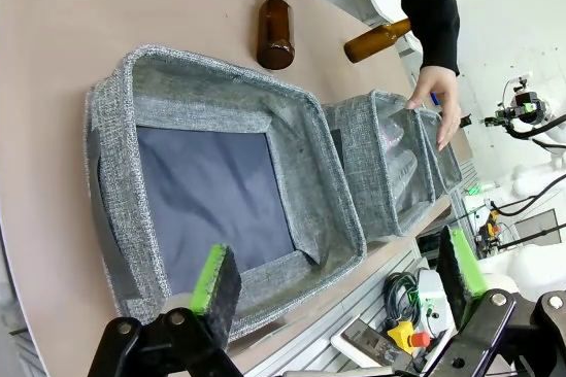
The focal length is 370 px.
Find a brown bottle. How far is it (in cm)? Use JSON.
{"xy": [275, 50], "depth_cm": 50.9}
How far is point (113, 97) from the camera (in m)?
0.24
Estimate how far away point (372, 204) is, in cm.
51.7
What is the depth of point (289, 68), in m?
0.59
